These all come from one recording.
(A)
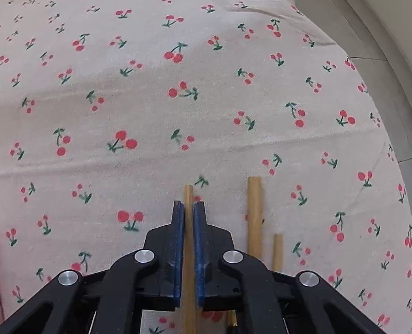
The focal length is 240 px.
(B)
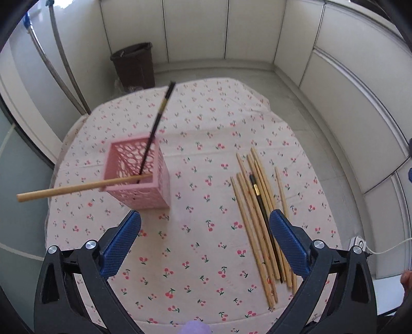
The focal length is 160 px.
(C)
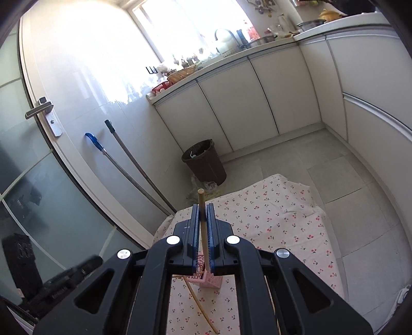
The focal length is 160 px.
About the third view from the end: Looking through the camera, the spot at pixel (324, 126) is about 15.0cm away.
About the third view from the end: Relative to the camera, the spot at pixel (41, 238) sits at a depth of 11.7cm.
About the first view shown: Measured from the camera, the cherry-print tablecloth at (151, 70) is 14.3cm away.
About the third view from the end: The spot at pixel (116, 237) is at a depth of 12.2cm.
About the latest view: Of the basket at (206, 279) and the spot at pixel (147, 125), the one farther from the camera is the spot at pixel (147, 125).
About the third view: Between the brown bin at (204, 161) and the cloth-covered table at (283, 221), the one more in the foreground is the cloth-covered table.
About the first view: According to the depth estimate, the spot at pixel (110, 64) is 14.2cm from the camera.
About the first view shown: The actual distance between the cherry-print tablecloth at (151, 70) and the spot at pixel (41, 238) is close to 12.6cm.
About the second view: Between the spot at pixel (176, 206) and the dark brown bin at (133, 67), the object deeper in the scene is the dark brown bin at (133, 67).
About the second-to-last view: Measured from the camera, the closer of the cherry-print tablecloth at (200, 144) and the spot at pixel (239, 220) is the spot at pixel (239, 220).
